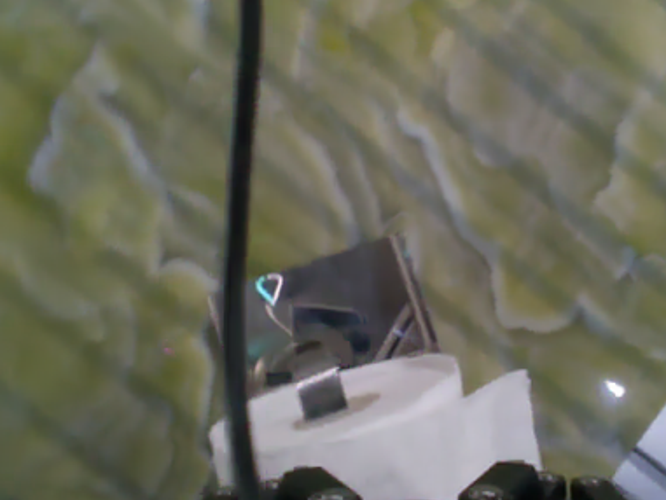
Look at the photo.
What distance separates the holder plate near (x=333, y=306) from the camera?
A. 67 cm B. 40 cm C. 24 cm
B
distance camera the toilet paper near (x=383, y=413)
A. 14 cm B. 7 cm C. 3 cm D. 28 cm
D
Tell me how far into the scene the point at (x=423, y=60) sits, measured from the camera.
A. 40 cm B. 61 cm
A
Quick one: depth of the point at (x=152, y=469)?
A. 20 cm B. 40 cm C. 10 cm
B
Say how far the point at (x=152, y=469) is from the holder plate near (x=333, y=306).
A. 44 cm B. 12 cm C. 6 cm D. 23 cm
B
Given 20 cm, is the point at (x=628, y=469) nearer the camera than that?
A. No B. Yes
A
What's the distance to the point at (x=58, y=364) from the camera position?
A. 65 cm B. 40 cm
B
